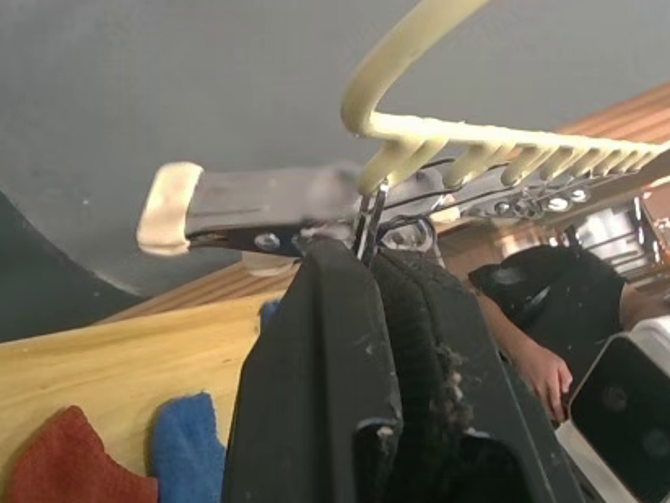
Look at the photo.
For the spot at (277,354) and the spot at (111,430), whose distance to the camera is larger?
spot at (111,430)
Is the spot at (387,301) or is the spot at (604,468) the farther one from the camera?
spot at (604,468)
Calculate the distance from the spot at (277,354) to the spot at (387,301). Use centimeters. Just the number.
1.8
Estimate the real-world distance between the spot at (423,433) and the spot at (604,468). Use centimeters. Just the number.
14.2
